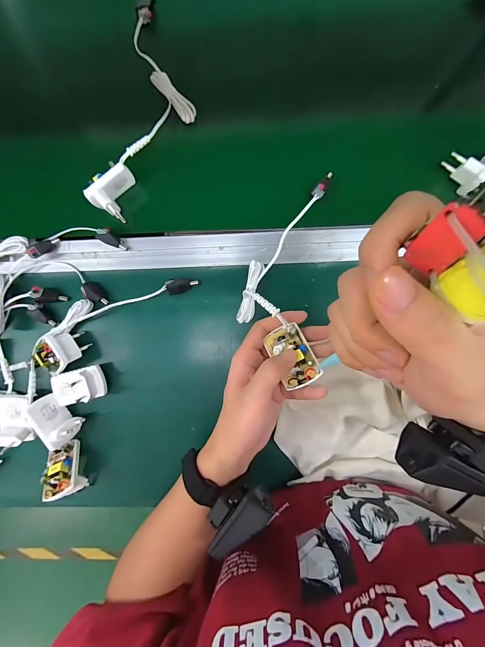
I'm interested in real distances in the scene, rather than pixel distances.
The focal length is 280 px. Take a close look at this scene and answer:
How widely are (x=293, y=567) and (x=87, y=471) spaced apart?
0.26m

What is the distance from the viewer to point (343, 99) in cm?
44.0

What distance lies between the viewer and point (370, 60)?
0.41 meters

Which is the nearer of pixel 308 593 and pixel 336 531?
pixel 308 593

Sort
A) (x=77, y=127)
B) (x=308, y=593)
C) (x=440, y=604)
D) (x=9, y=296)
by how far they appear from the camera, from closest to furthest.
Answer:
(x=440, y=604), (x=308, y=593), (x=9, y=296), (x=77, y=127)

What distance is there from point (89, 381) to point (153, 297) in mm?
124

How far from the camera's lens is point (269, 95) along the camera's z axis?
0.46 meters

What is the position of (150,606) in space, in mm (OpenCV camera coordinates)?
(-89, 272, 278)

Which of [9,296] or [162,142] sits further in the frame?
[162,142]

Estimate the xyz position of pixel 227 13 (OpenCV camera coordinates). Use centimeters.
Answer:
(-2.2, -45.0, 40.0)

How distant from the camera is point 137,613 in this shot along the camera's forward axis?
0.27 meters

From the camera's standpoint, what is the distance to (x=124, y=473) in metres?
0.38

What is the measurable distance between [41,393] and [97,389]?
76 mm

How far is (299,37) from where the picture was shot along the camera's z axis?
419mm

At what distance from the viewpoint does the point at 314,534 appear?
298 millimetres

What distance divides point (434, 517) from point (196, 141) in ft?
1.81

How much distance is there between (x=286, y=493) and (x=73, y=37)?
3.147 ft

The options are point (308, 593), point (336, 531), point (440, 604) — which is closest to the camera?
point (440, 604)

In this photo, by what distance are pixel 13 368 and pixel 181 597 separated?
31.7cm

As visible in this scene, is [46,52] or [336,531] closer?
[336,531]

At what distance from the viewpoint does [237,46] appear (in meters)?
0.42

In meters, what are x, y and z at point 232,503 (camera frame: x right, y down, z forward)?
(-0.009, 0.161, 0.257)

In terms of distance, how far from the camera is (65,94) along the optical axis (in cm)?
63.3
